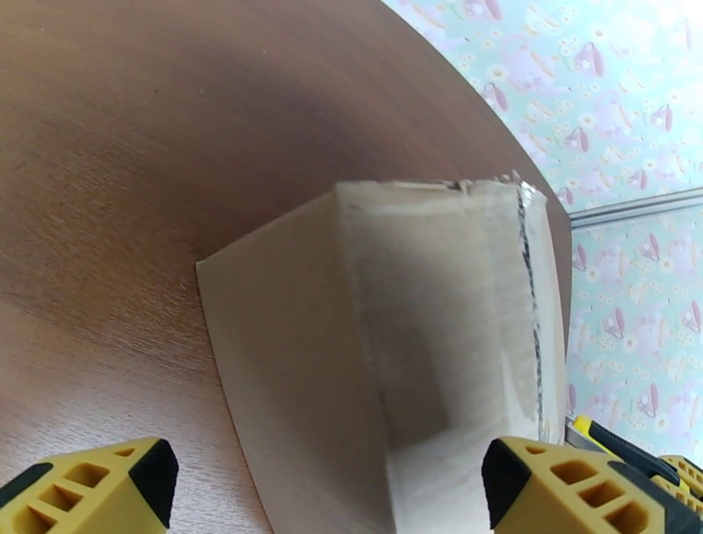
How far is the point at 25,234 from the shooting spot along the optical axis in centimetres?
15.7

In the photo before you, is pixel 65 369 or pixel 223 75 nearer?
pixel 65 369

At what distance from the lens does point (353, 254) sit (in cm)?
9.8

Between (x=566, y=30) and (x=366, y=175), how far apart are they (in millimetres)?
399

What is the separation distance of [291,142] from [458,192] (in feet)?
0.652

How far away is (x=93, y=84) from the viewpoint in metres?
0.184

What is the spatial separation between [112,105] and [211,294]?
14.8 cm

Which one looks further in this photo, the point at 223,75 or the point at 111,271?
the point at 223,75

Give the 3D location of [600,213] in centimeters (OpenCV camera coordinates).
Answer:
(61.7, -14.5, 67.2)

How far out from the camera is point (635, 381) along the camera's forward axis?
0.507 m

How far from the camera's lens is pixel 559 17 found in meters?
0.329

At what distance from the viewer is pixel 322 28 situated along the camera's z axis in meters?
0.310

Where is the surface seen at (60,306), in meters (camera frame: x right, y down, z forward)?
(-0.160, 0.018, 0.169)

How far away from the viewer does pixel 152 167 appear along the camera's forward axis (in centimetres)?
21.1

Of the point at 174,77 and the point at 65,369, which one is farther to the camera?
the point at 174,77

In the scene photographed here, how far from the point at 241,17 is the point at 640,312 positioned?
829mm

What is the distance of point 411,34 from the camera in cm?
40.2

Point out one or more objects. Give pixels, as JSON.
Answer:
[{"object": "box", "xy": [395, 351]}]
